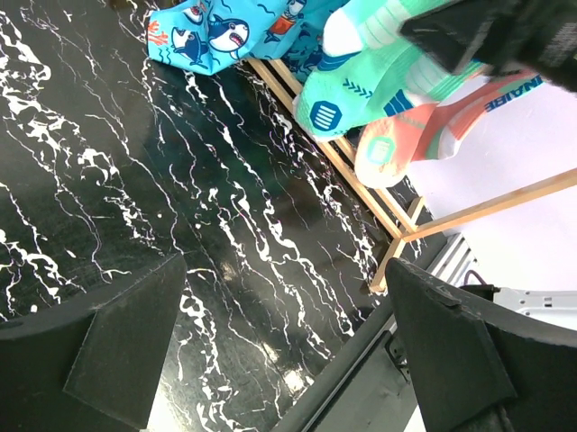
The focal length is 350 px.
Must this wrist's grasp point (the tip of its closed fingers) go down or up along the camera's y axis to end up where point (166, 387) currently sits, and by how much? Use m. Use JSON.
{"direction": "down", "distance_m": 0.157}

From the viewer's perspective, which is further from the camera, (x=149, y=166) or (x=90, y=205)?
(x=149, y=166)

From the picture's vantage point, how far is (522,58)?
29.6 centimetres

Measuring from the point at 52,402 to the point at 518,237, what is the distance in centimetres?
88.4

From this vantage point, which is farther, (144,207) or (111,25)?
(111,25)

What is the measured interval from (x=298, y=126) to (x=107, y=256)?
38.8cm

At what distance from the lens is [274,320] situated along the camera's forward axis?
46.6 cm

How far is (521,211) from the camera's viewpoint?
736 mm

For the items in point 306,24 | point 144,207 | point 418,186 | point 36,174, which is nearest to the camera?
point 36,174

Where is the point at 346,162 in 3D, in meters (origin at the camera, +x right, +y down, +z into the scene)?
(0.106, -0.106, 0.655)

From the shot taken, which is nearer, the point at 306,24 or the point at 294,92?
the point at 306,24

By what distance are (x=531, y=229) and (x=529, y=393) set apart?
0.823 m

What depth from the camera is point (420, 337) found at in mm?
112

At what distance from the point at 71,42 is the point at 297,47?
326 millimetres

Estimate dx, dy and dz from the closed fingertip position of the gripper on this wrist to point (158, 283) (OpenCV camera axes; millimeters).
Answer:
(-42, 2, -32)

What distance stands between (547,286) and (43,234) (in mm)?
928

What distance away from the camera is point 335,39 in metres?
0.397

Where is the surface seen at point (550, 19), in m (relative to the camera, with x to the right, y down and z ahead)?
(0.203, -0.156, 0.272)

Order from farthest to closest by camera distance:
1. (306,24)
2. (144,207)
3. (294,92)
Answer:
1. (294,92)
2. (306,24)
3. (144,207)

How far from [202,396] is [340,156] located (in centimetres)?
45.7

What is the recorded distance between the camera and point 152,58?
49.1 cm

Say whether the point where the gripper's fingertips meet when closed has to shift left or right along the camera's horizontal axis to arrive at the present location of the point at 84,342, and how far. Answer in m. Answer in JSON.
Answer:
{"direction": "left", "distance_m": 0.042}

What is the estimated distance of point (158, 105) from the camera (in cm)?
47.3

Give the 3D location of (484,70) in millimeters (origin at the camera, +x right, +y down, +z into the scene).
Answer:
(175, -134, 312)

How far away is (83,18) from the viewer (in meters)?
0.452

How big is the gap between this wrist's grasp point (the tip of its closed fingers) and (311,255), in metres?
0.396

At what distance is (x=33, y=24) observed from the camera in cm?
41.2
